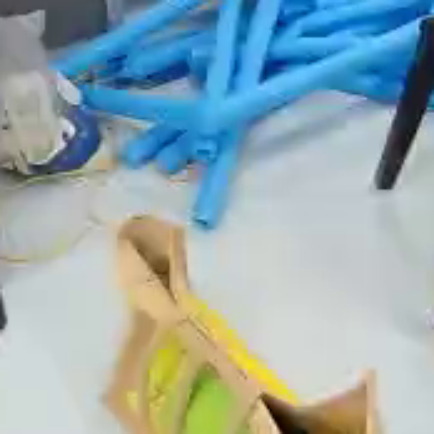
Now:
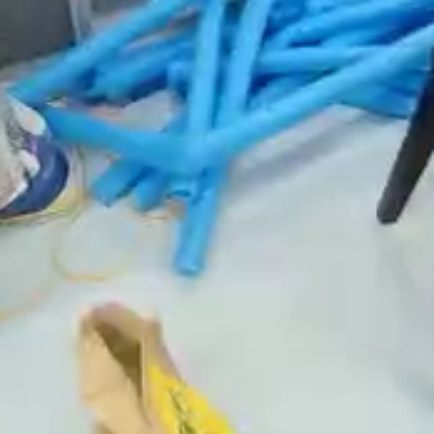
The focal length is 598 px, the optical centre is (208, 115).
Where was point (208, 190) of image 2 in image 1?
[224, 154]
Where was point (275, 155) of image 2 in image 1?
[284, 132]
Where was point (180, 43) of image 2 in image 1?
[201, 34]
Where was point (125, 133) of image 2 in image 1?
[153, 102]
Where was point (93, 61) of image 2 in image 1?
[124, 45]
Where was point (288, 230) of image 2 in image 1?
[294, 194]
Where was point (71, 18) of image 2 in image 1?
[105, 4]
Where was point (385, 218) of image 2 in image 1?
[381, 184]
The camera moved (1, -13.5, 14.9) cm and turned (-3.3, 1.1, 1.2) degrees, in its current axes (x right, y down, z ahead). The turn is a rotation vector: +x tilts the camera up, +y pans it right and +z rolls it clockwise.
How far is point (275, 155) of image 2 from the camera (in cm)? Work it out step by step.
Match in image 1: (284, 132)
Lens distortion: small
Without the rotation = (284, 132) rotated by (3.3, -1.1, -1.2) degrees = (272, 96)
Shift in y = 96 − 155 = -59 px
Pixels from centre = 96 − 115 = -19 px
Depth = (focal length × move down − pixels from centre × move ahead) ÷ shift = (598 × (-13.5) − (-19) × 14.9) ÷ (-59) = (-8073 − (-283.1)) ÷ (-59) = -7789.9 ÷ (-59) = 132.0 cm
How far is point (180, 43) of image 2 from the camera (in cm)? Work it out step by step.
Match in image 1: (201, 34)
Lens distortion: small
Without the rotation = (201, 34) rotated by (3.3, -1.1, -1.2) degrees = (187, -1)
Shift in y = -1 − 43 = -44 px
Pixels from centre = -1 − 115 = -116 px
Depth = (focal length × move down − pixels from centre × move ahead) ÷ shift = (598 × (-13.5) − (-116) × 14.9) ÷ (-44) = (-8073 − (-1728.4)) ÷ (-44) = -6344.6 ÷ (-44) = 144.2 cm
